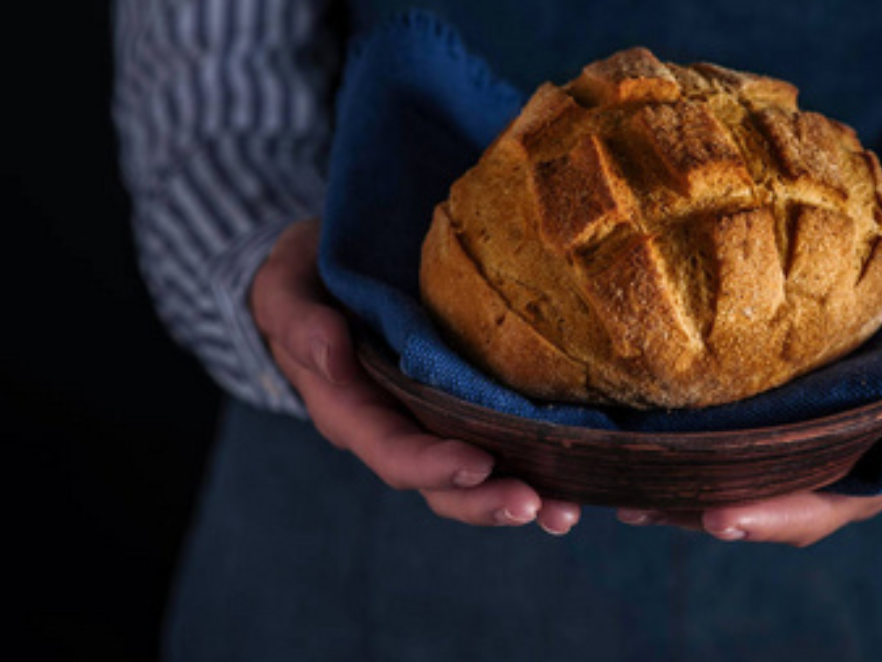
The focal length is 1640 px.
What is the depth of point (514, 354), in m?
0.60
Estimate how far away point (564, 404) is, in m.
0.60
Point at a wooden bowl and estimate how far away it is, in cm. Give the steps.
Position in the image: (647, 453)
Edge pixels: (365, 365), (851, 464)
Span in pixels = sqrt((851 - 365)**2 + (464 - 365)**2) = 496 px
Physical span ~ 17.5 cm
Depth = focal length * physical span / span in pixels = 1640 * 17.5 / 496 = 57.9 cm
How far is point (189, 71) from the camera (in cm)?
88.0
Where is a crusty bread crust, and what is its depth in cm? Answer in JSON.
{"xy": [666, 242], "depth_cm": 59.9}
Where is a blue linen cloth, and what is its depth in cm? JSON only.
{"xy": [467, 111], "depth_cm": 74.2}
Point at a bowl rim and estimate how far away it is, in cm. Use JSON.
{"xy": [598, 435], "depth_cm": 55.8}
